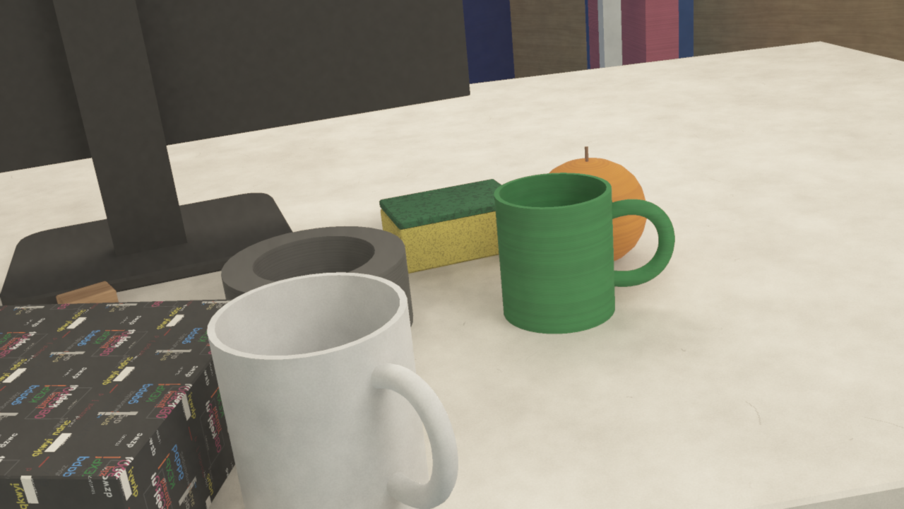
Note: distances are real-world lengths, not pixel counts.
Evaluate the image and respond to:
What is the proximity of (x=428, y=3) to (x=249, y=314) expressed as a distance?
43.0 centimetres

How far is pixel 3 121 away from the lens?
2.202 ft

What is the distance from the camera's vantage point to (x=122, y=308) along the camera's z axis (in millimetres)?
478

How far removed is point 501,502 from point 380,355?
9.3 cm

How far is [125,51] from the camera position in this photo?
659 mm

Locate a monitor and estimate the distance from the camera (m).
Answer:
(189, 90), 0.709 m

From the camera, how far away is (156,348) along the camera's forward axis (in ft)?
1.40

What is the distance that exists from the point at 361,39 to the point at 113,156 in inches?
8.60

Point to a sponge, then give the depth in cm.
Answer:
(444, 224), 63.6 cm

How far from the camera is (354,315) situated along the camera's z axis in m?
0.41

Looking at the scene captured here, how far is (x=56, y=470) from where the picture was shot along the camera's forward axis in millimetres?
337

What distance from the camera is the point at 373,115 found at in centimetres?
115.1

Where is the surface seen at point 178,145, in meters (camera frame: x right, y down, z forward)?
(-0.335, -0.133, 1.094)

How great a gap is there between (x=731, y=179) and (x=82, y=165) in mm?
727

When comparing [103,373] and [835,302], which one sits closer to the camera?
[103,373]

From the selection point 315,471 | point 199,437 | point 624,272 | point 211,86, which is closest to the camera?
point 315,471

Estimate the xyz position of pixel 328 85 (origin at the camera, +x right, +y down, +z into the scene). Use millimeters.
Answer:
(-103, -140, 744)

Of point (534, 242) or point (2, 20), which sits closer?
point (534, 242)

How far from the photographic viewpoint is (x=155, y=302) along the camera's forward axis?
48.1cm
